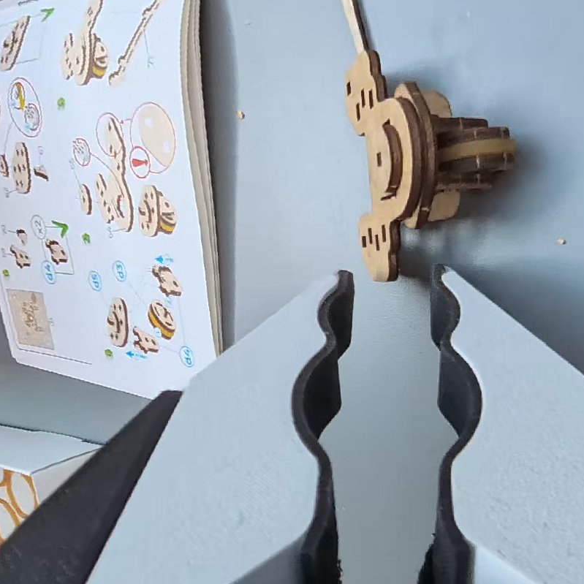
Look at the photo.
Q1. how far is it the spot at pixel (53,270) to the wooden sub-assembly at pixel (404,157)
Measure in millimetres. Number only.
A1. 188

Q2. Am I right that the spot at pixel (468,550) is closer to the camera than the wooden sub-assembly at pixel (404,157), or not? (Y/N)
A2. Y

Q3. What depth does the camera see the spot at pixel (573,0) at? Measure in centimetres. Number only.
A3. 12.7

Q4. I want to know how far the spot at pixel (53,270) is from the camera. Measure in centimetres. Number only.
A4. 26.9

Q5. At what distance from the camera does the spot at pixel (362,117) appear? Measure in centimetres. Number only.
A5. 15.3

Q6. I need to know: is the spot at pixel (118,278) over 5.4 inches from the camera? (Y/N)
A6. Y

